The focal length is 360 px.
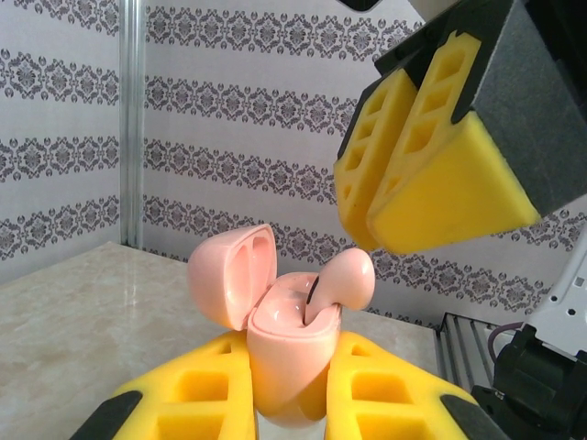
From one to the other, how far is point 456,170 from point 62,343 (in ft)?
1.809

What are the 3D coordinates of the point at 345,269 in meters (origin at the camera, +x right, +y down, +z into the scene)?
(0.013, 0.010, 0.081)

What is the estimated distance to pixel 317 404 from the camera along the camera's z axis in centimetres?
7.9

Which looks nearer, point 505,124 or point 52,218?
point 505,124

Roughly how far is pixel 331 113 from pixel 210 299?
2.118 ft

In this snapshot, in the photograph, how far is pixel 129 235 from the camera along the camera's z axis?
867 mm

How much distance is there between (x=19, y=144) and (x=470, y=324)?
2.809ft

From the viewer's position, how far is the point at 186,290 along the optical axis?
0.660 m

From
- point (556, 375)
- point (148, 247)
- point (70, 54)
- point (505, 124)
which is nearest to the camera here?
point (505, 124)

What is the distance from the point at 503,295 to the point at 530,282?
4.9cm

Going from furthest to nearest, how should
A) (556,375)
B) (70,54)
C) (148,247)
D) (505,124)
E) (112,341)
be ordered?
(148,247) > (70,54) > (112,341) > (556,375) > (505,124)

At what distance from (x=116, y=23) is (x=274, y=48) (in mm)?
336

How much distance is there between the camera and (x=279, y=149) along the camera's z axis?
2.383 feet

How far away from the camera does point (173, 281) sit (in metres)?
0.685

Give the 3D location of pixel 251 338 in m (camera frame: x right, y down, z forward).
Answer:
(-0.008, 0.025, 0.077)

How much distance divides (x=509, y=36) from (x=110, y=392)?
482 millimetres

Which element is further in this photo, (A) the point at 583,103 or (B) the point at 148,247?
(B) the point at 148,247

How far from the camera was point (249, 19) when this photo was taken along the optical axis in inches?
26.81

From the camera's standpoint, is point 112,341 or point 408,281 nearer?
point 112,341

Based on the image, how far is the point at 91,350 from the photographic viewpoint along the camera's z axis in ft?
1.558

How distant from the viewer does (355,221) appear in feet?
0.379

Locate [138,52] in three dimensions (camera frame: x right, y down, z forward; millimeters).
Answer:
(-315, -359, 754)

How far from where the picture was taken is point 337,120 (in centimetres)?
67.7
